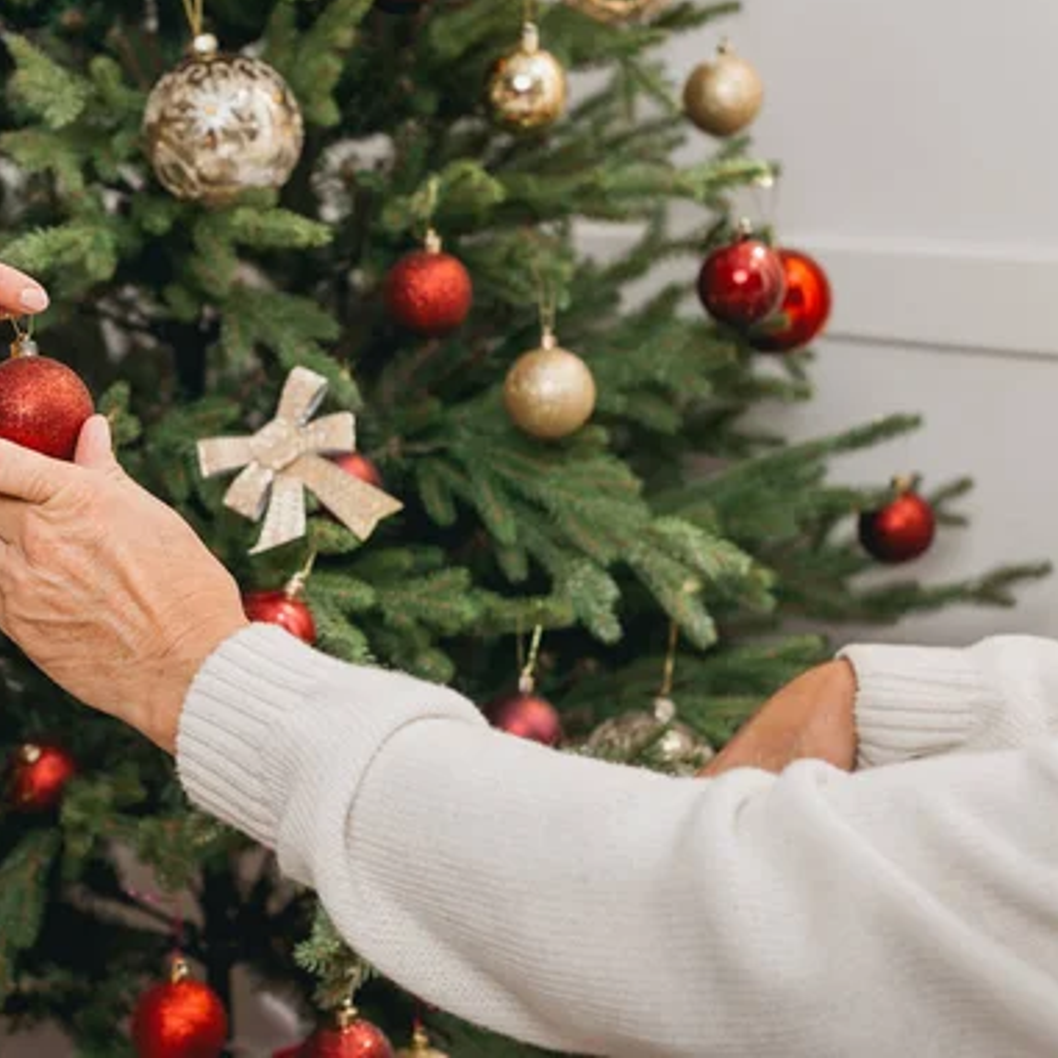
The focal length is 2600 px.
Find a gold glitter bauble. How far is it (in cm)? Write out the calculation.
Pixel: (220, 126)
Edge pixels: (145, 120), (301, 131)
Size in the image = sqrt((301 - 145)^2 + (131 - 120)^2) = 156 px
Actual size: about 8.8 cm
Depth = focal length * actual size / size in the image = 2600 * 8.8 / 156 = 146.7 cm
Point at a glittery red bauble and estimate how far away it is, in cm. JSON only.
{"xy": [31, 404], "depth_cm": 113.1}
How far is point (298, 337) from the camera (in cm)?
152.9
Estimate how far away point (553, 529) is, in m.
1.603
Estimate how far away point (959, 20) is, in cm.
188.7
